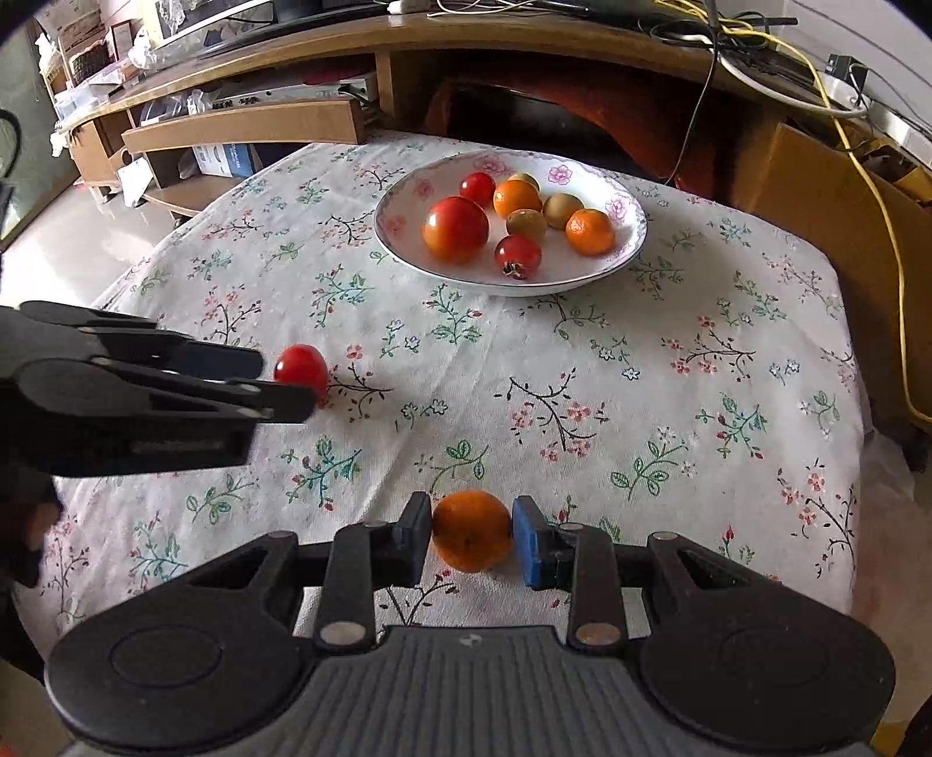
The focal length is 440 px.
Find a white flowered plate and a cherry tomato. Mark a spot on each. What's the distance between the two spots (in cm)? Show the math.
White flowered plate: pixel (406, 203), depth ~ 29.9 cm
Cherry tomato: pixel (519, 256), depth ~ 25.0 cm
Offset across the image ~ 9.9 cm
Depth offset = 29.9 - 25.0 = 4.9 cm
Distance = sqrt(offset across the image**2 + depth offset**2) = sqrt(9.9**2 + 4.9**2) = 11.0 cm
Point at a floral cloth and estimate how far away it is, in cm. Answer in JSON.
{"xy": [684, 392], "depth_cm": 22.0}
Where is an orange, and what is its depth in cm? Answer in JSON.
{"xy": [470, 522], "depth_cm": 14.2}
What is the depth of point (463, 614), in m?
0.166
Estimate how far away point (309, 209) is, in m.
0.341
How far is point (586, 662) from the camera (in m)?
0.051
